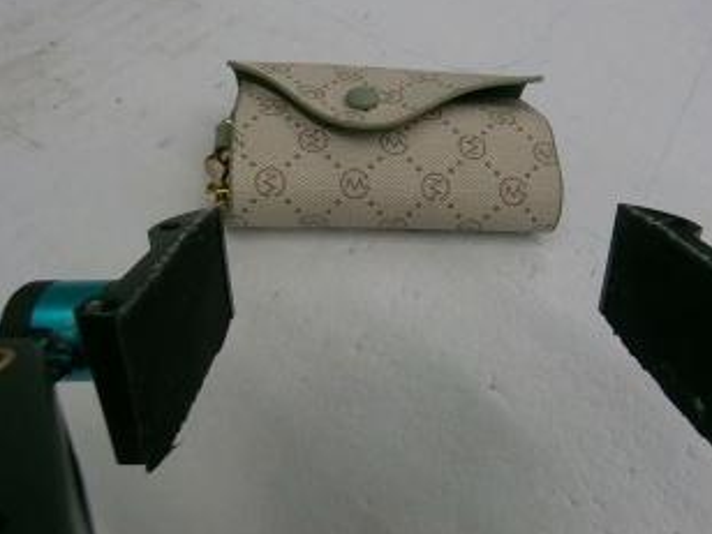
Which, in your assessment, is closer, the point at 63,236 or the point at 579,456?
the point at 579,456

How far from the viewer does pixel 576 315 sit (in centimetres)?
14.8

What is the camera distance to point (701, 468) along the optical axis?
0.404ft

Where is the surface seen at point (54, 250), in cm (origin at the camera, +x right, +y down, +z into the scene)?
(-8.8, -0.5, 15.0)

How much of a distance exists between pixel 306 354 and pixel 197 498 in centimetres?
4.2

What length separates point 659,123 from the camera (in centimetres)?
20.3

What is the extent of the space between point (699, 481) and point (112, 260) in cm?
16.9

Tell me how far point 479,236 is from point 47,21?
0.205m

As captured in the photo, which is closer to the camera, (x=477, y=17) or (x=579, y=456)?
(x=579, y=456)

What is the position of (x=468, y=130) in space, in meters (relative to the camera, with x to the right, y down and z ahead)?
(0.035, -0.042, 0.153)

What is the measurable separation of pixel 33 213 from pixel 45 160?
0.077ft

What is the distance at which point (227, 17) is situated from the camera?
0.751 feet

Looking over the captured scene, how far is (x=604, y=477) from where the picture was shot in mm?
121

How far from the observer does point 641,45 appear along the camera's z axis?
0.238 m

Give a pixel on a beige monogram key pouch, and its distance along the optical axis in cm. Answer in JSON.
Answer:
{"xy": [396, 149], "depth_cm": 14.8}

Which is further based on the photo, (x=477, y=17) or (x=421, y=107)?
(x=477, y=17)

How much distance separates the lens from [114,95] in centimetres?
19.2

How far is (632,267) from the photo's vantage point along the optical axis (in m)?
0.095
